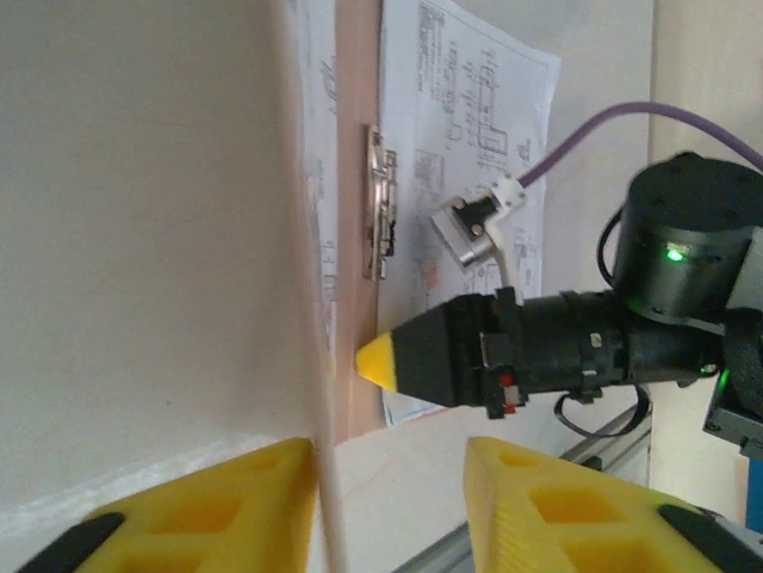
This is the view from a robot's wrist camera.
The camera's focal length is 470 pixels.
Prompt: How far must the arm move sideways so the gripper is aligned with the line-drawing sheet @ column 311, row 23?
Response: 4.3cm left to line up with the line-drawing sheet @ column 311, row 23.

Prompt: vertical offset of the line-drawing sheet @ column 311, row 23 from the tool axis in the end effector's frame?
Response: The gripper's vertical error to the line-drawing sheet @ column 311, row 23, expressed in its own frame, is 9.2cm up.

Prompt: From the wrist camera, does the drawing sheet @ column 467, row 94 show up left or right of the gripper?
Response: Pretty sure it's right.

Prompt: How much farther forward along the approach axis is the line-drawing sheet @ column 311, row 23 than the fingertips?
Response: 23.3cm along the approach axis.

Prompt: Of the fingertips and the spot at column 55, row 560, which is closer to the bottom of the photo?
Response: The spot at column 55, row 560 is closer to the bottom edge than the fingertips.

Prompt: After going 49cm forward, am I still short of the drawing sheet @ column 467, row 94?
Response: no

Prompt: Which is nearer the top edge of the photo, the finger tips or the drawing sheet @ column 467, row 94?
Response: The drawing sheet @ column 467, row 94 is nearer the top of the photo than the finger tips.

